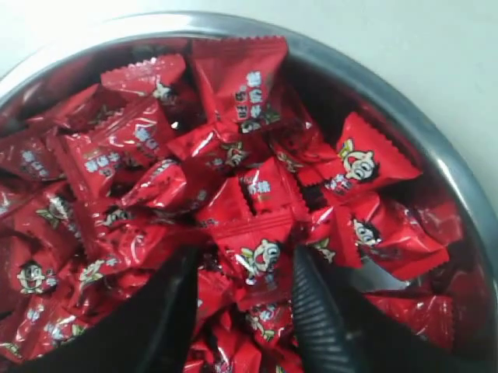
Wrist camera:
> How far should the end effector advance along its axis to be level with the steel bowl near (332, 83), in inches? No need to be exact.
1 in along the approach axis.
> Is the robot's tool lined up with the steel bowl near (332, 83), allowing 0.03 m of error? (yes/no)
No
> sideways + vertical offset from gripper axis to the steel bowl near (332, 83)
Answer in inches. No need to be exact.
You'd move 1 in right and 2 in up.
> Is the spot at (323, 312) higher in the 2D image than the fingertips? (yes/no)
No.
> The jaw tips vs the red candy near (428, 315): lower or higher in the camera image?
The jaw tips are higher in the camera image.
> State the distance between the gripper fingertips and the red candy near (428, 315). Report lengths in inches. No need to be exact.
3 in, roughly.
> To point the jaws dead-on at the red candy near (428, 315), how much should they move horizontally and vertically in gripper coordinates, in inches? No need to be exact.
The gripper should go 3 in right and 1 in down.
